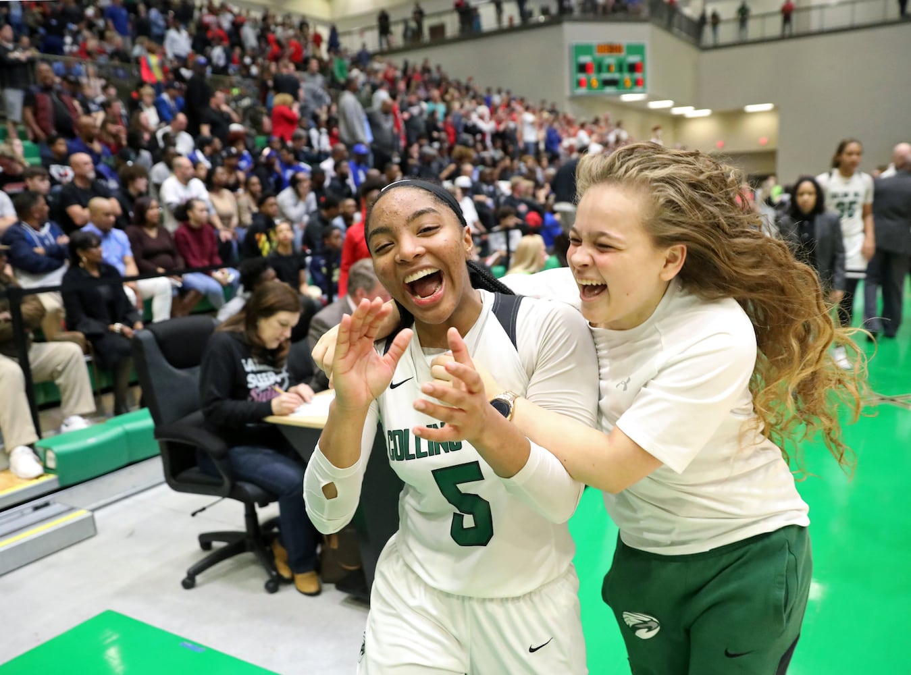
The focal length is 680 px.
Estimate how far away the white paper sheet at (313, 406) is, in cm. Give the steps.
Endpoints: (296, 417), (332, 389)
Physical size: about 20.0 cm
Size in the image = sqrt((332 - 296)^2 + (417 - 389)^2) = 46 px
Depth = focal length * physical size / size in the image = 680 * 20.0 / 46 = 295.7 cm
